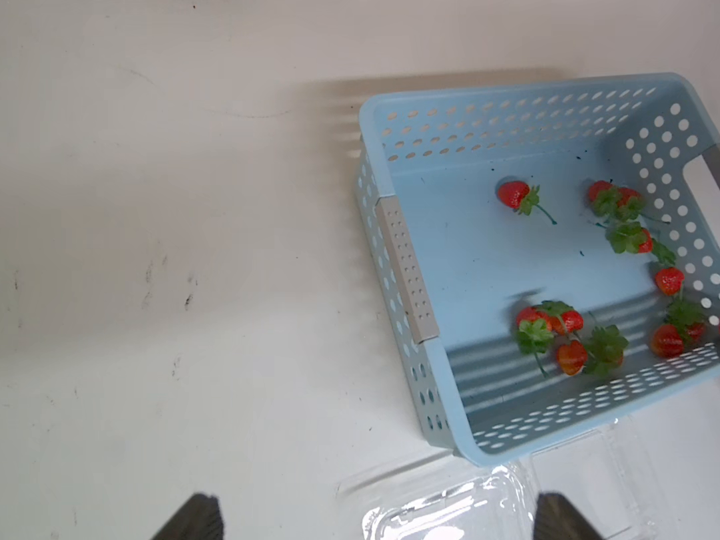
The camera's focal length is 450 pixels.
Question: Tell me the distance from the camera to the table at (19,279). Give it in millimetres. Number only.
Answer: 280

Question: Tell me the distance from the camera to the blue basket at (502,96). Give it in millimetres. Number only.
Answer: 312

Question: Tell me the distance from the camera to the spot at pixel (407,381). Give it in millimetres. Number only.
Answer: 305

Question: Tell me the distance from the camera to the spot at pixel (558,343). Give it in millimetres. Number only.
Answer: 337

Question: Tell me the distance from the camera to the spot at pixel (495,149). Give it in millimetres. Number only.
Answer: 371

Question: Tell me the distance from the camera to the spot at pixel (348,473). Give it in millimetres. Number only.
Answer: 284

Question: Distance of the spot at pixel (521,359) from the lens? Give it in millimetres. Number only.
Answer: 329

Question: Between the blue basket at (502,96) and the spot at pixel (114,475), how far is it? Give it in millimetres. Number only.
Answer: 332

